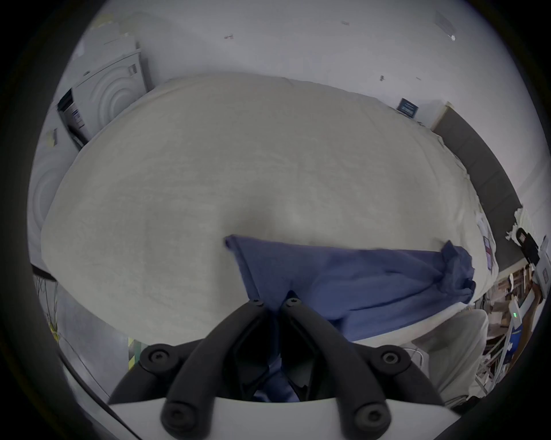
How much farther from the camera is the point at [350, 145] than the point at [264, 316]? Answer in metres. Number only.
0.307
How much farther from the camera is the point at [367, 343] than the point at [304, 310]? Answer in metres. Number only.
0.102
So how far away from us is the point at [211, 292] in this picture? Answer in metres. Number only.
0.202
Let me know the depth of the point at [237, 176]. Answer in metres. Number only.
0.295
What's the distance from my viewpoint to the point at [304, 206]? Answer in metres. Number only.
0.280
